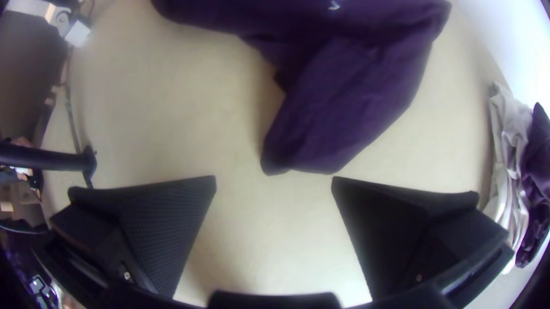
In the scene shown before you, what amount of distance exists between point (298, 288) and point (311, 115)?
19.0 cm

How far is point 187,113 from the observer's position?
0.207 m

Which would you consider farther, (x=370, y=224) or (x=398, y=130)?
(x=398, y=130)

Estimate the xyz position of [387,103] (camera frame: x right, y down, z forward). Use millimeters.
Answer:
(98, -24, 151)

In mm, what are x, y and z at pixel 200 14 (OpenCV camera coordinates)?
(-86, -134, 184)

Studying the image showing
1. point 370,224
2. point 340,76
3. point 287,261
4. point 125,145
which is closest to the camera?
point 370,224

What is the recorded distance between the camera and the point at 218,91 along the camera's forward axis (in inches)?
8.22

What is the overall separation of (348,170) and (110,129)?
320 millimetres

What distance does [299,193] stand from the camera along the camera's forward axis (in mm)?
188

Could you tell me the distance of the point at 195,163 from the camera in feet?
0.650

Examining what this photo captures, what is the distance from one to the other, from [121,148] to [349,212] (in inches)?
10.80

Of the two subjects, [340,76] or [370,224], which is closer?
[370,224]

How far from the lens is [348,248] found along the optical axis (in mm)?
174

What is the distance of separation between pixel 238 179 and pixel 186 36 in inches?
7.79

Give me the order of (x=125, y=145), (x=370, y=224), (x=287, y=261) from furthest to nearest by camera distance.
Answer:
(x=125, y=145)
(x=287, y=261)
(x=370, y=224)

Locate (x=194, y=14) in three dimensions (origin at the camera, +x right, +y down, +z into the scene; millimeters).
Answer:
(-94, -136, 185)

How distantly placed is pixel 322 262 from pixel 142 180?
23.1 cm

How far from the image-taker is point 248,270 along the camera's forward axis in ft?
0.577

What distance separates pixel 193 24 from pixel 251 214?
22.4 centimetres

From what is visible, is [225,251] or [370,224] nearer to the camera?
[370,224]

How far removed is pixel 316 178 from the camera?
189 mm

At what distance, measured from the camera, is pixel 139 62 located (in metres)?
0.225

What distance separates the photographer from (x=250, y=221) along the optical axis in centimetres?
18.6
